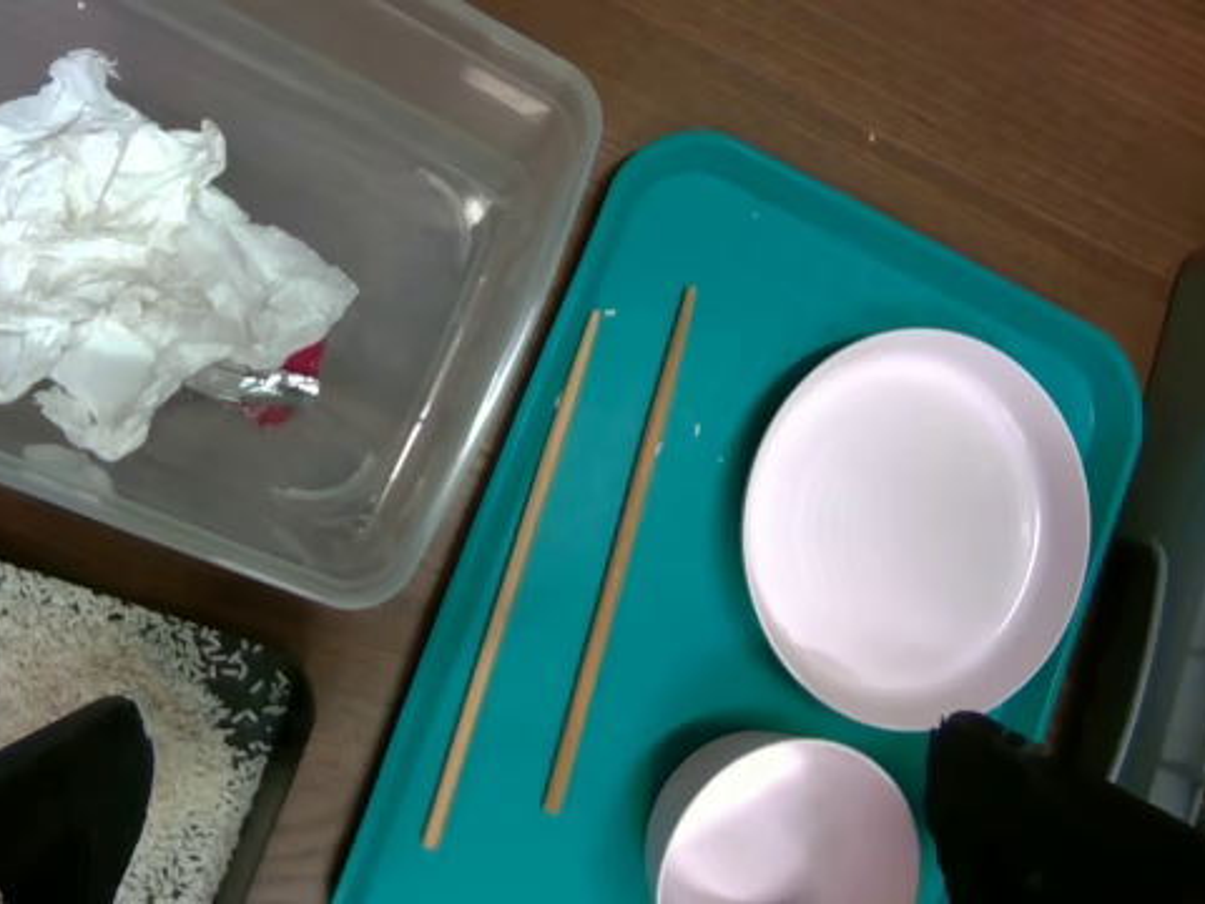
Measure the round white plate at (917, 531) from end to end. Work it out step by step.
True size ≈ 18.7 cm
Edges: (916, 330), (916, 729)
Size in the image = 729 - 330 = 399 px
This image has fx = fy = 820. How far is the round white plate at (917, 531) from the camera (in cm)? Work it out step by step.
Distance from the camera = focal length * true size / size in the image = 820 * 18.7 / 399 = 38.4 cm
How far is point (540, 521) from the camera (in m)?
0.355
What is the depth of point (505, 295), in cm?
32.4
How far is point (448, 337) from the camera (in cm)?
34.9
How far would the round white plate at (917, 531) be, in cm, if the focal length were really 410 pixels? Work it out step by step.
Distance from the camera = focal length * true size / size in the image = 410 * 18.7 / 399 = 19.2 cm
